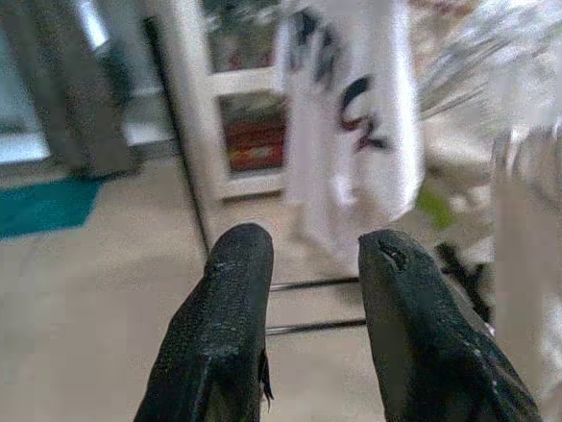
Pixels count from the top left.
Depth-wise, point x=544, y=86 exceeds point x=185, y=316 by eighteen inches.
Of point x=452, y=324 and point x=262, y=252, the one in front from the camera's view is point x=452, y=324.
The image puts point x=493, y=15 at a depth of twenty inches.
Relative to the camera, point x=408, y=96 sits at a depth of twenty inches.
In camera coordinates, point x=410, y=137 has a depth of twenty-one inches.
